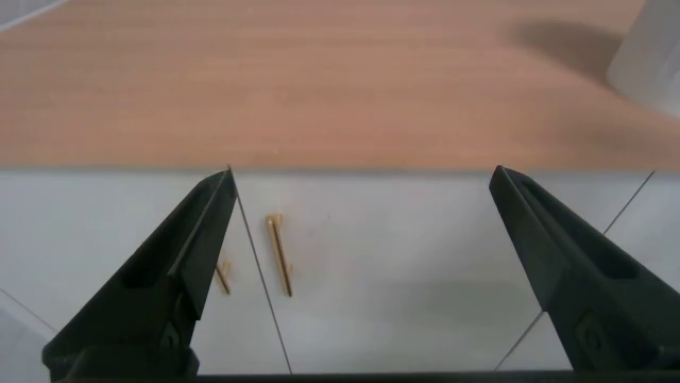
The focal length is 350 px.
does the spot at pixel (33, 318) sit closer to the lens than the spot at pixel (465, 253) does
No.

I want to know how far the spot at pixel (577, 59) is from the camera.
44.3 centimeters.

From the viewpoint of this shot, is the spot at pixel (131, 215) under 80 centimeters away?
Yes.

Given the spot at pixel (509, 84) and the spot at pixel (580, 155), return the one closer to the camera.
The spot at pixel (580, 155).

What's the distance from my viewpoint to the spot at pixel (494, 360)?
69.8 centimeters.

